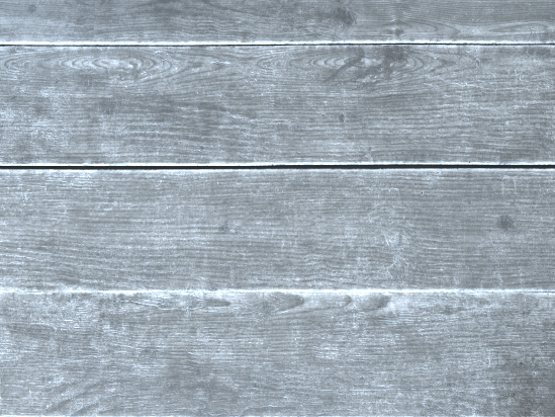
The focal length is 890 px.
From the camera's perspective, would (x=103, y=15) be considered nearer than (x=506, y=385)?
No

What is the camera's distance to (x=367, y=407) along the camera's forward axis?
121cm

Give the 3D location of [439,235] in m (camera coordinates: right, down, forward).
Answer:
(0.22, 0.04, 1.21)

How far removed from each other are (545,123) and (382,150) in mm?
231

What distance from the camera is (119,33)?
127 cm

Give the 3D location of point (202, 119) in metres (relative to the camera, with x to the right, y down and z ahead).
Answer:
(-0.10, -0.12, 1.26)

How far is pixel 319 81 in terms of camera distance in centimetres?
124

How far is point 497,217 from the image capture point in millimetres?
1207

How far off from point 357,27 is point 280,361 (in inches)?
18.7

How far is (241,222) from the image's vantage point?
1243 millimetres

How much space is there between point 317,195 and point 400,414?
0.32m

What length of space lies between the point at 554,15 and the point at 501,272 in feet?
1.21

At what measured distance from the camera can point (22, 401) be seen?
1.26m

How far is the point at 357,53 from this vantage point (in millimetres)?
1240

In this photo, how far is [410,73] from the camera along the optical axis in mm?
1231

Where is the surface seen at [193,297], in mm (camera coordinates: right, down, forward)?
(-113, 120, 1244)

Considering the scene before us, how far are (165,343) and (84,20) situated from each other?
1.53ft

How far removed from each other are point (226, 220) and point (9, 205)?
11.9 inches

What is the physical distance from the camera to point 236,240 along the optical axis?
48.9 inches
